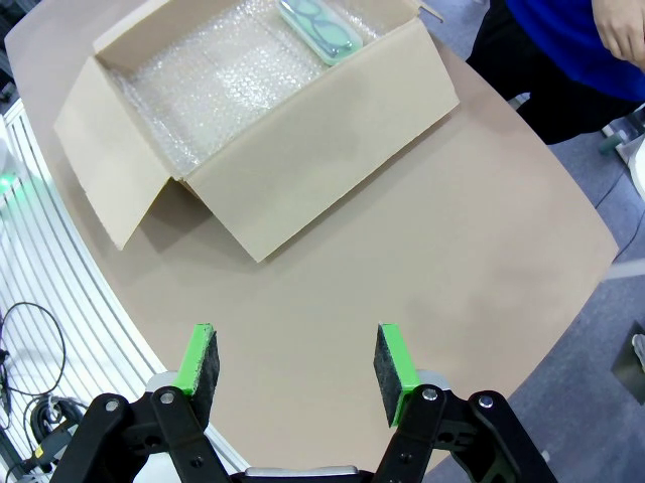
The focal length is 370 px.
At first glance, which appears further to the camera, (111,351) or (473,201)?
(111,351)

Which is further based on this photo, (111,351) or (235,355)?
(111,351)

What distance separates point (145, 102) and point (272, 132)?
23.8 cm

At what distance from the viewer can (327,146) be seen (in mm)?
391

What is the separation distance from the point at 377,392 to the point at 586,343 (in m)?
1.382

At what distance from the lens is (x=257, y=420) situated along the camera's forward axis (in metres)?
0.405

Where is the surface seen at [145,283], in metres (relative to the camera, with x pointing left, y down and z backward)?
(0.228, 0.045, -0.429)

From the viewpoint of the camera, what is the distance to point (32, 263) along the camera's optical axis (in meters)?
0.575

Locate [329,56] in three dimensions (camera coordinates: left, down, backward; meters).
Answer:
(-0.008, -0.259, -0.445)

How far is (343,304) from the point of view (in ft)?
1.397

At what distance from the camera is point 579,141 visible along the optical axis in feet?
4.556

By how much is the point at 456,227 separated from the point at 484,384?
0.205 metres

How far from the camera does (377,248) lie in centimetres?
43.5

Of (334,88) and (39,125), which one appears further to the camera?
(39,125)

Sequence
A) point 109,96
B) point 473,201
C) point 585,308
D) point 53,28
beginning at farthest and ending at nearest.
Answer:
point 585,308, point 53,28, point 473,201, point 109,96

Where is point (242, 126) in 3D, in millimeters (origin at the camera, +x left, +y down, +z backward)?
(105, -160, -450)

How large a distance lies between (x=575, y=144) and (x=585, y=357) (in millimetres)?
983

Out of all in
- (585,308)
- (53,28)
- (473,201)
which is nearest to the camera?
(473,201)

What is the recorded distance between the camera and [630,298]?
4.188 feet

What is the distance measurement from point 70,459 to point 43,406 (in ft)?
2.364

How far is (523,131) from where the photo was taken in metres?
0.463

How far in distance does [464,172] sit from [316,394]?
0.339 metres

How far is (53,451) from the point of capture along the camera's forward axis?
477 mm
